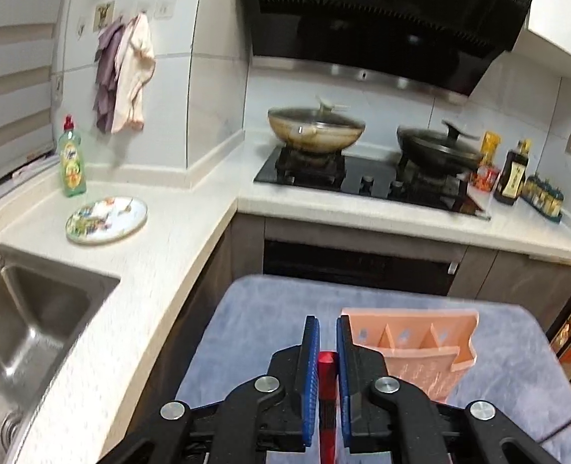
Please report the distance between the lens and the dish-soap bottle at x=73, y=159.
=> 68 centimetres
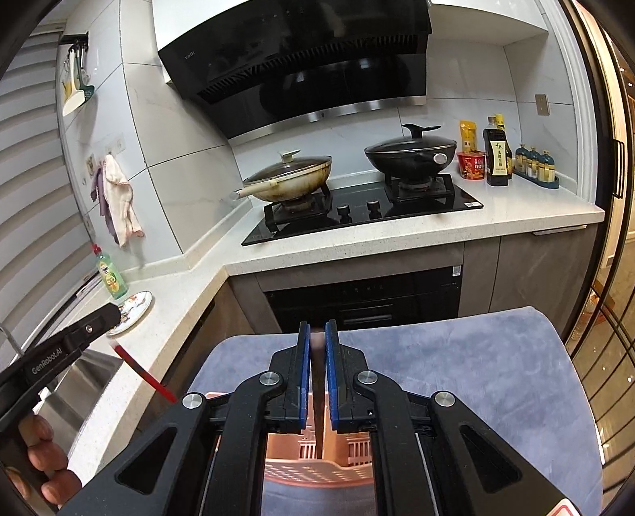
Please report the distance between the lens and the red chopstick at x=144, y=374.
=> 15 centimetres
